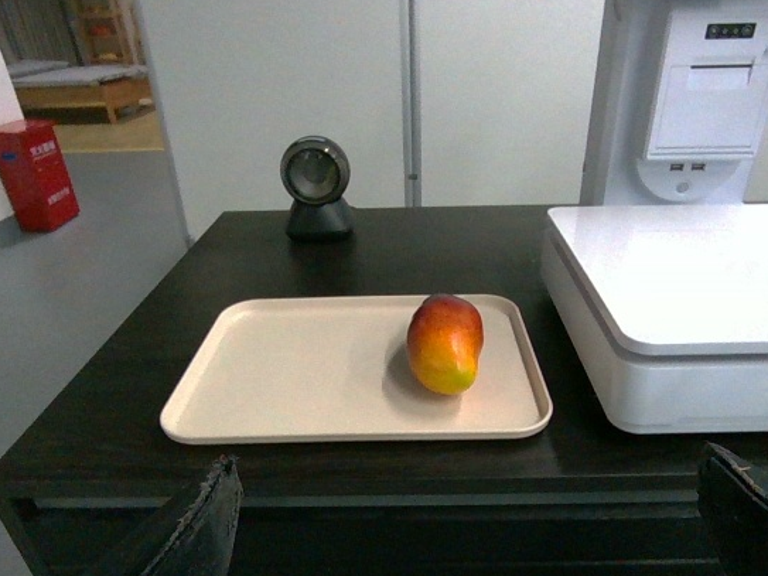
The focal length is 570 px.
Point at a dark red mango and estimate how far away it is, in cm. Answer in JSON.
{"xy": [444, 344], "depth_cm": 44.1}
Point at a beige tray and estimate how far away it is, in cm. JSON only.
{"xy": [301, 387], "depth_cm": 48.2}
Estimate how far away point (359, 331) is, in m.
0.557
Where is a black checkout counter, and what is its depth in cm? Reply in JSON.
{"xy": [106, 423], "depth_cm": 44.8}
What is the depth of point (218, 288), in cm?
66.0
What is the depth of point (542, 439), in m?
0.417
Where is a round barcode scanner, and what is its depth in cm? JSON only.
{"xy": [316, 188], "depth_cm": 75.8}
